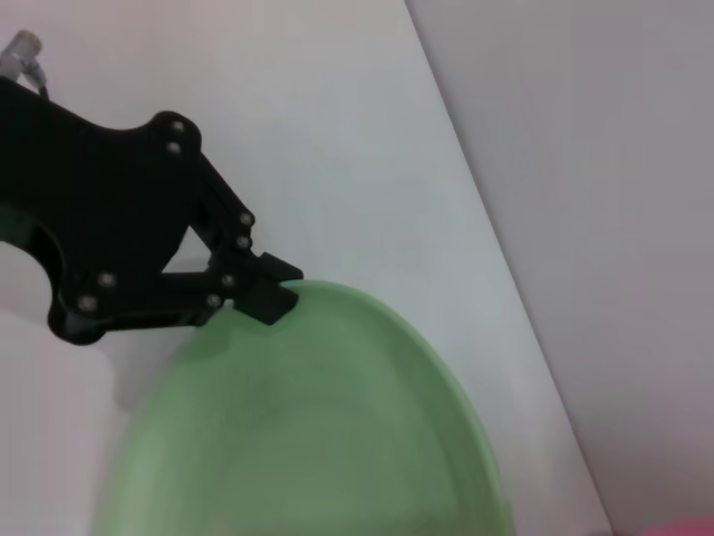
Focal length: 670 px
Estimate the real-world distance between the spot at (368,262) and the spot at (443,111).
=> ~0.181 m
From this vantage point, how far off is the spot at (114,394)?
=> About 0.341 m from the camera.
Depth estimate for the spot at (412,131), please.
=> 0.540 m from the camera.
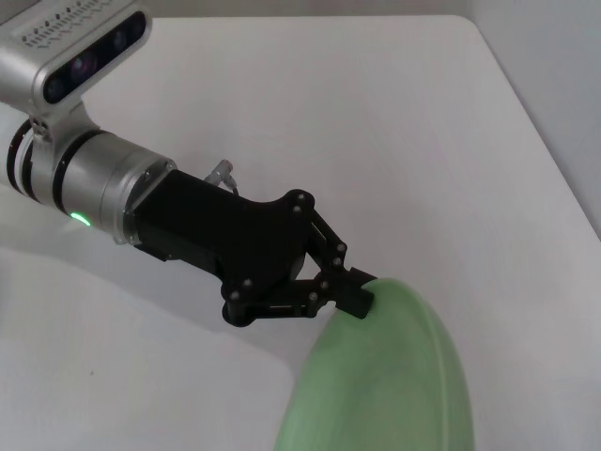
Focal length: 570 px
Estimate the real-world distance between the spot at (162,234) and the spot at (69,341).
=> ~0.179 m
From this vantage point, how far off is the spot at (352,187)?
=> About 0.553 m from the camera.
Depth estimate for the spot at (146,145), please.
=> 0.559 m from the camera.
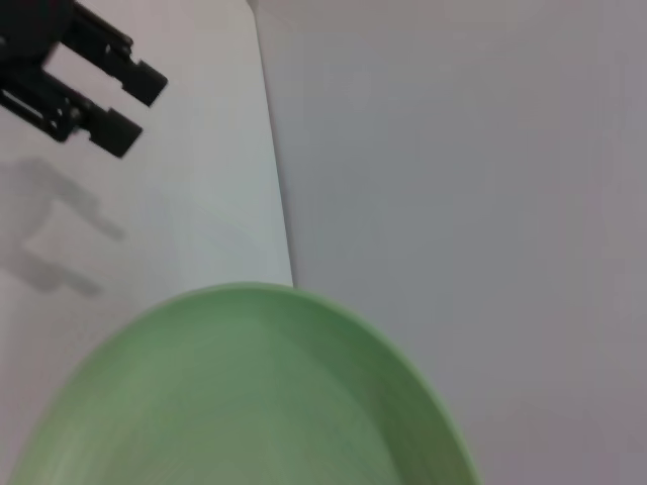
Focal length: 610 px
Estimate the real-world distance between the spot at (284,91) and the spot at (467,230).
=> ~0.302 m
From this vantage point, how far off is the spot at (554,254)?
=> About 0.437 m from the camera.
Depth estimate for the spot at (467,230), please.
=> 0.490 m from the camera.
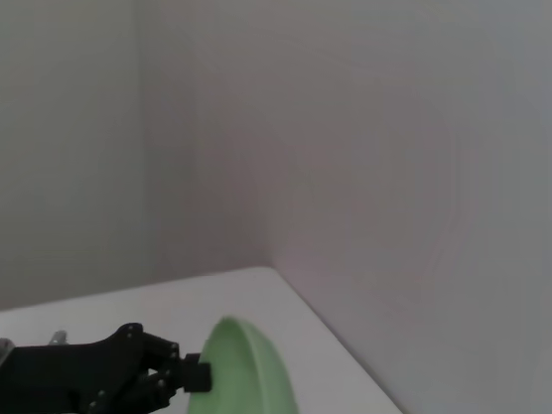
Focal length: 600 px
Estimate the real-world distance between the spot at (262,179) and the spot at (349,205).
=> ~0.226 m
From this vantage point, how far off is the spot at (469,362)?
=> About 0.556 m from the camera.
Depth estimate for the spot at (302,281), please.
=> 0.834 m from the camera.
